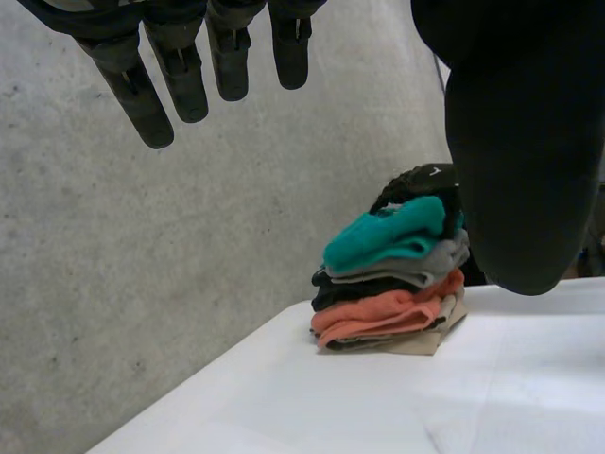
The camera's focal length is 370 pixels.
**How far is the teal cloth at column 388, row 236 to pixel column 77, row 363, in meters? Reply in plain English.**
Measured in 3D, the distance from the teal cloth at column 388, row 236 to pixel column 77, row 363 is 0.530 m.

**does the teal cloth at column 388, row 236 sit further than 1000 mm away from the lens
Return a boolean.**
false

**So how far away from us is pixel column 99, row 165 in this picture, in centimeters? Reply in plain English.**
Pixel column 99, row 165 has a depth from the camera of 66.8 cm.

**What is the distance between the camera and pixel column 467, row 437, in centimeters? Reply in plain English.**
The camera sees pixel column 467, row 437 at a depth of 36.5 cm.

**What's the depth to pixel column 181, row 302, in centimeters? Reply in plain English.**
From where the picture was taken, pixel column 181, row 302 is about 74.8 cm away.

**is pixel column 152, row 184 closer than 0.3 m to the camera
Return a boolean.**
false

